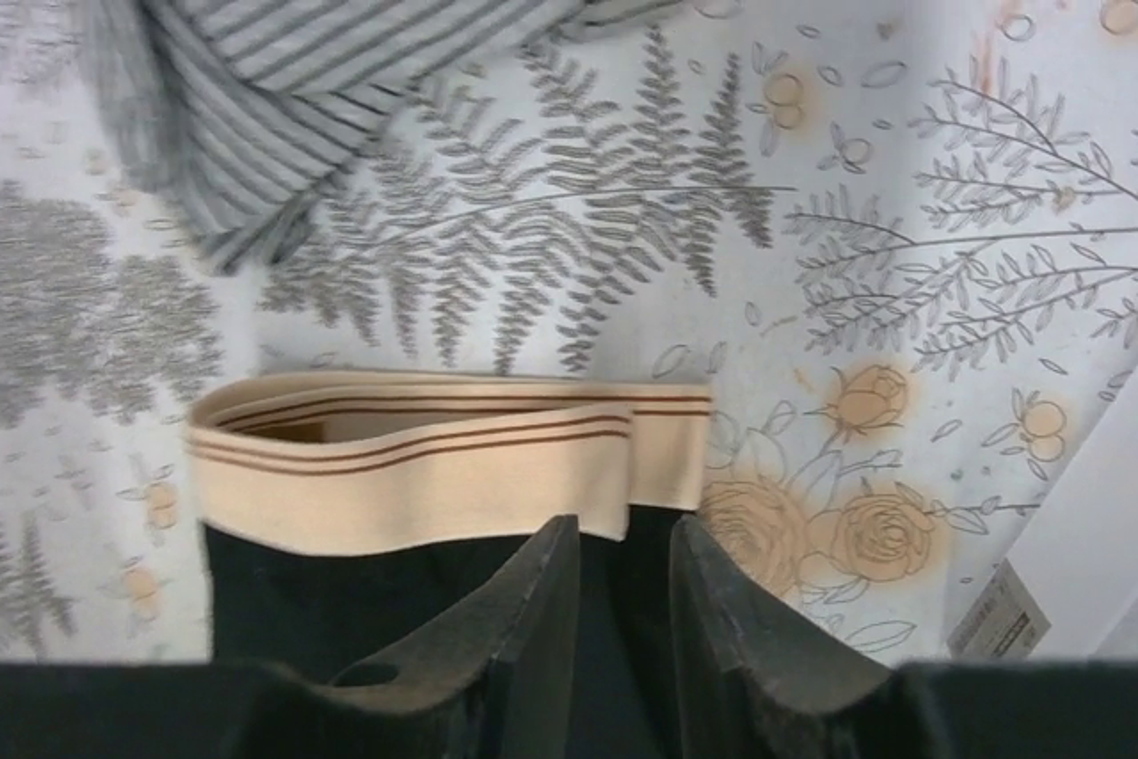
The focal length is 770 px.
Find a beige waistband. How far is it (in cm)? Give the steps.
Pixel: (349, 461)
Edges: (191, 463), (703, 463)
Span in pixels = 703 − 191 = 512 px
Physical span ≈ 14.0 cm
Depth = focal length × physical span / span in pixels = 770 × 14.0 / 512 = 21.1 cm
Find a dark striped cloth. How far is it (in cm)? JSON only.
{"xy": [249, 87], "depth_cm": 20.4}
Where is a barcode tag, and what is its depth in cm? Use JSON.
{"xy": [1003, 626], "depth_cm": 18.9}
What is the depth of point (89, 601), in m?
0.280
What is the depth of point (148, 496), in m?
0.264
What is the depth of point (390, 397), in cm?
22.8
